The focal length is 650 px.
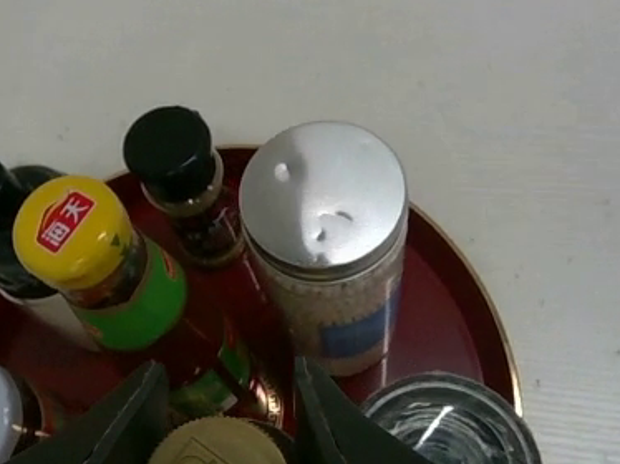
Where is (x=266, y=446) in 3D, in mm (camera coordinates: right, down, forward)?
(-7, 35, 104)

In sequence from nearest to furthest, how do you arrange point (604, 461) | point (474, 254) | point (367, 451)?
point (367, 451) < point (604, 461) < point (474, 254)

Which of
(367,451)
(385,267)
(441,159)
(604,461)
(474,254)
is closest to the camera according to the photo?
(367,451)

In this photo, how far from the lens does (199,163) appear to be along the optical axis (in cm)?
29.1

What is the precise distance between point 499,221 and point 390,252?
0.173m

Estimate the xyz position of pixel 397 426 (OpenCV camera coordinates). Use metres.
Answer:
(0.028, 0.062, 0.206)

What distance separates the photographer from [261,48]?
0.452 metres

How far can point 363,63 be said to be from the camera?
439mm

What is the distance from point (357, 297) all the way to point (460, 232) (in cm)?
15.6

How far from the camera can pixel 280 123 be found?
0.424 metres

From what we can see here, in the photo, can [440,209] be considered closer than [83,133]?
Yes

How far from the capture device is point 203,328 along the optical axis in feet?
0.831

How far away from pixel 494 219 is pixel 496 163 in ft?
0.122

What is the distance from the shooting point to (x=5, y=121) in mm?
445

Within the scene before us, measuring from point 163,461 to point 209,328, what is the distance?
0.157m

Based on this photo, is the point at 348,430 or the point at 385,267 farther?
the point at 385,267

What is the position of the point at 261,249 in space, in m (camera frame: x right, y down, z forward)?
(-0.017, 0.006, 0.222)

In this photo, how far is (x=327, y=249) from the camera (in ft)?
0.713

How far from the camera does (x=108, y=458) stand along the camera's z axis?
3.46 inches

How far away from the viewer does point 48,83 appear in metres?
0.456

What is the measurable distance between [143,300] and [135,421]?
0.108 metres

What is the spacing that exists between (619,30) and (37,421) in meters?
0.408
